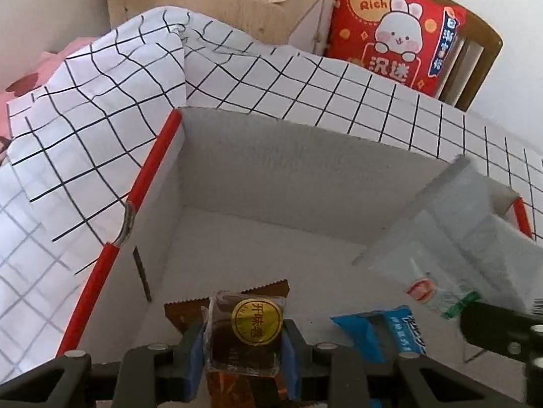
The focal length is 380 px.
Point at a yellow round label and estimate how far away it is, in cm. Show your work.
Pixel: (255, 317)
Endpoints: (231, 322), (282, 322)
Size in the image = 282 - 231 = 51 px
Physical size: about 1.9 cm
Distance from the camera = focal length * physical size / size in the image = 380 * 1.9 / 51 = 14.2 cm
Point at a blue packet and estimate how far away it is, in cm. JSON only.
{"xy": [381, 334], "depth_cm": 24.4}
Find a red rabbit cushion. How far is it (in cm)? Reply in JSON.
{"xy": [387, 28], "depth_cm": 79.5}
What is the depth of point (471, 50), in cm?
80.3
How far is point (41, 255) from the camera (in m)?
0.296
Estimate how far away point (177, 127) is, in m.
0.251
